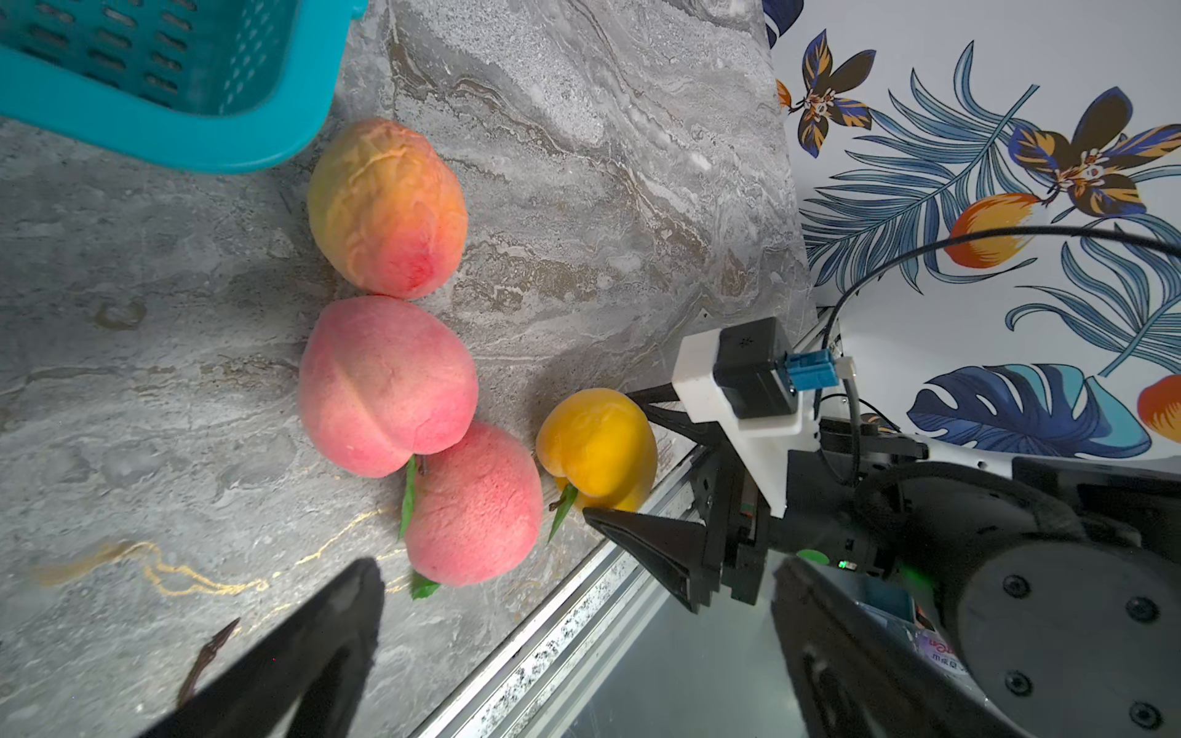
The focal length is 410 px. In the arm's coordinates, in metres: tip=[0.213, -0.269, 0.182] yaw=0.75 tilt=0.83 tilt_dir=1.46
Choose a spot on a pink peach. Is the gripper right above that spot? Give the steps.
Pink peach: at (387, 370)
Going straight down, the gripper lands at: (405, 472)
Gap right in the picture ≈ -0.016 m
Gap up in the picture ≈ 0.045 m
Picture right, in the arm's axes = (cos(yaw), sin(yaw)) = (cos(0.75), sin(0.75)) = (0.732, 0.682)
Picture up, in the arm's axes = (-sin(yaw), cos(yaw)) = (-0.682, 0.732)
Move = gap right · picture right + gap up · picture up = -0.016 · (0.732, 0.682) + 0.045 · (-0.682, 0.732) = (-0.042, 0.022) m
New position = tip + move = (0.213, -0.269) + (-0.042, 0.022) = (0.171, -0.247) m
Distance to move = √((-0.042)² + 0.022²) = 0.047 m
Lined up (within 0.02 m)? 0.047 ≥ 0.02, so no
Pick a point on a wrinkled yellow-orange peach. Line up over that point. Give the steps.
Wrinkled yellow-orange peach: at (387, 211)
Going straight down, the gripper lands at: (405, 472)
Gap right in the picture ≈ -0.016 m
Gap up in the picture ≈ 0.106 m
Picture right, in the arm's axes = (cos(yaw), sin(yaw)) = (cos(0.75), sin(0.75)) = (0.732, 0.682)
Picture up, in the arm's axes = (-sin(yaw), cos(yaw)) = (-0.682, 0.732)
Move = gap right · picture right + gap up · picture up = -0.016 · (0.732, 0.682) + 0.106 · (-0.682, 0.732) = (-0.084, 0.067) m
New position = tip + move = (0.213, -0.269) + (-0.084, 0.067) = (0.129, -0.202) m
Distance to move = √((-0.084)² + 0.067²) = 0.107 m
Lined up to begin with (within 0.02 m)? 0.107 ≥ 0.02, so no
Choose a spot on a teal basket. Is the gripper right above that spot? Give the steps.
Teal basket: at (194, 85)
Going straight down, the gripper lands at: (405, 472)
Gap right in the picture ≈ -0.079 m
Gap up in the picture ≈ 0.161 m
Picture right, in the arm's axes = (cos(yaw), sin(yaw)) = (cos(0.75), sin(0.75)) = (0.732, 0.682)
Picture up, in the arm's axes = (-sin(yaw), cos(yaw)) = (-0.682, 0.732)
Move = gap right · picture right + gap up · picture up = -0.079 · (0.732, 0.682) + 0.161 · (-0.682, 0.732) = (-0.168, 0.064) m
New position = tip + move = (0.213, -0.269) + (-0.168, 0.064) = (0.045, -0.205) m
Distance to move = √((-0.168)² + 0.064²) = 0.180 m
Lined up (within 0.02 m)? 0.180 ≥ 0.02, so no
